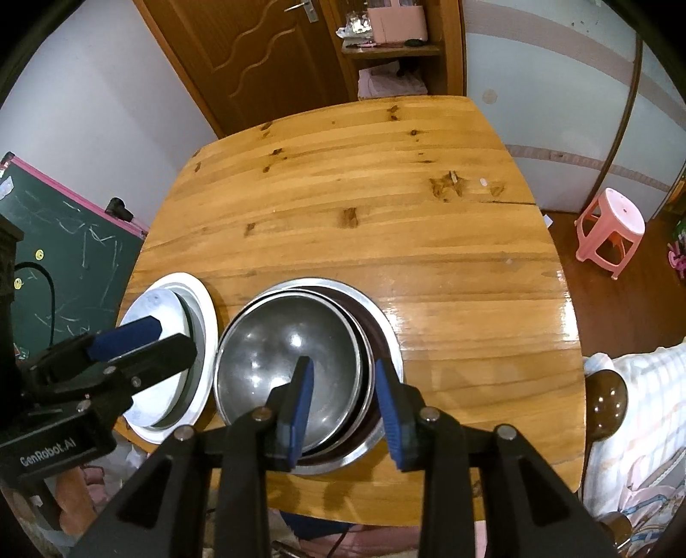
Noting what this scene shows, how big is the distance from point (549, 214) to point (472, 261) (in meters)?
1.189

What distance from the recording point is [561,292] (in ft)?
0.657

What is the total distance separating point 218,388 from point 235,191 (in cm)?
33.5

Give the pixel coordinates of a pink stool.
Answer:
(611, 228)

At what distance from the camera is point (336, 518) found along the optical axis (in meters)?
0.168

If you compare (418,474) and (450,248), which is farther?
(450,248)

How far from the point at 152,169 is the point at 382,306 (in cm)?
128.3

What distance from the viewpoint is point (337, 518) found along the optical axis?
168mm

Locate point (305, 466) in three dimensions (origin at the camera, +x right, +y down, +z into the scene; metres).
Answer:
(-0.026, 0.116, 0.149)

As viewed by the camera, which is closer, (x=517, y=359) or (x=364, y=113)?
(x=517, y=359)

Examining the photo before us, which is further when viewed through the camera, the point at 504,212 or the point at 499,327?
the point at 504,212

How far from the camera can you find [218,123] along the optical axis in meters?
1.247

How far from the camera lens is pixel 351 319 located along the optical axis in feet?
0.544

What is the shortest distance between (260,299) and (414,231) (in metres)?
0.174

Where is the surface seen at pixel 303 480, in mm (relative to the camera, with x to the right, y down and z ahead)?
(-36, 166, 190)

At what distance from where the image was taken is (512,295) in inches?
8.46

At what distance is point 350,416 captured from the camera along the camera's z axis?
14.0 cm

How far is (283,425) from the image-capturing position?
0.078 meters
